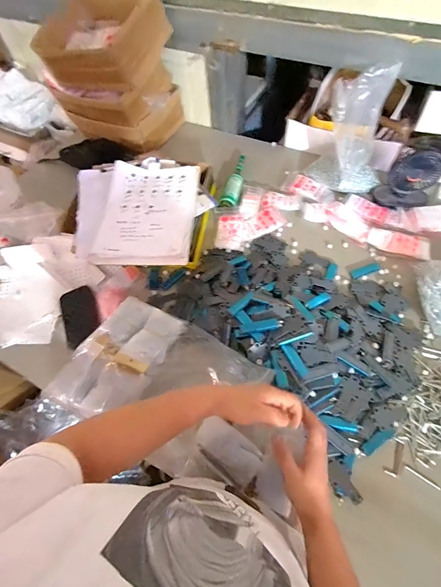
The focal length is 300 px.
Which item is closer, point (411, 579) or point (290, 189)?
point (411, 579)

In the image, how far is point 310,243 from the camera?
813 mm

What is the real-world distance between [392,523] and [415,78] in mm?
1063

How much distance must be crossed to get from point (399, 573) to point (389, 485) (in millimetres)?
136

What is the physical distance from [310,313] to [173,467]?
39.2 cm

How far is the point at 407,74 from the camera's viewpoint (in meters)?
0.811

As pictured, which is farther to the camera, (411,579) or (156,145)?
(156,145)

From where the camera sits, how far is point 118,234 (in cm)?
70.3

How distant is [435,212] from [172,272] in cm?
73.3

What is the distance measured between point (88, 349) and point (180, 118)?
0.871 metres

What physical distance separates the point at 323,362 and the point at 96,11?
3.992ft

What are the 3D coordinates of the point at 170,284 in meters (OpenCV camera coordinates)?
(-0.129, -0.023, 0.778)

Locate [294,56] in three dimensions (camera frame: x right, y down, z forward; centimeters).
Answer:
(22.7, -72.7, 92.6)

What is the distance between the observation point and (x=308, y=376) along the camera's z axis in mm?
590

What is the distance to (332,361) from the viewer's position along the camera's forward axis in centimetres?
60.4

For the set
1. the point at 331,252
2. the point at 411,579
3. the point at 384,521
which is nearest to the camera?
the point at 411,579

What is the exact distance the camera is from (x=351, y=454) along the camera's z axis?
554mm

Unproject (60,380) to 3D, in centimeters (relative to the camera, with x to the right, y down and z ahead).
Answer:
(-32.0, 17.4, 60.3)

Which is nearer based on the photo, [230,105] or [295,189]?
[295,189]

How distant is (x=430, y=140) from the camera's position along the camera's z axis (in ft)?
2.982

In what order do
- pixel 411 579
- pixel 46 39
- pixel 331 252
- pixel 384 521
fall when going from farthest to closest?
1. pixel 46 39
2. pixel 331 252
3. pixel 384 521
4. pixel 411 579

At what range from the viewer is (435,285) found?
0.640 m

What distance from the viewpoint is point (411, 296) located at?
71.3cm
